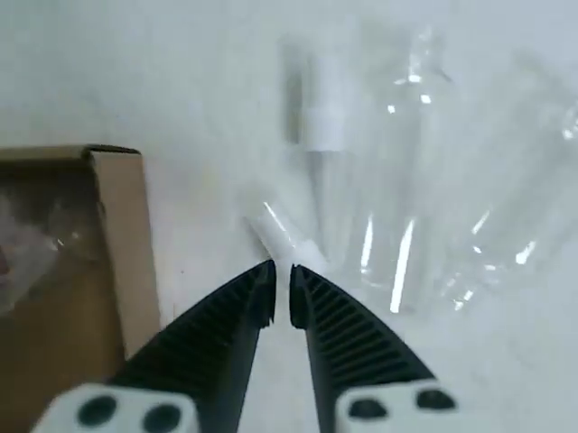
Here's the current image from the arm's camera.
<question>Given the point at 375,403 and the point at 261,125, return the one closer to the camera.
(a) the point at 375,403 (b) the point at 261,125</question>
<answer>a</answer>
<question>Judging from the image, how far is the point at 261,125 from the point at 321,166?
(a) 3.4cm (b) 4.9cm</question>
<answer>a</answer>
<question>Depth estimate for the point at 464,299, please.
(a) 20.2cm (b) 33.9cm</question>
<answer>a</answer>
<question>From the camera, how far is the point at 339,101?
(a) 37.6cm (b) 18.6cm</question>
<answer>b</answer>
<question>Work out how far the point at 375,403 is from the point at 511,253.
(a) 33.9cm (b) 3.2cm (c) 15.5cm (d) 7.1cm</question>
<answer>c</answer>
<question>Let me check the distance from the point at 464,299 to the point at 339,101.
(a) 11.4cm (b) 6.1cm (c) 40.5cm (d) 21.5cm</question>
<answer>a</answer>
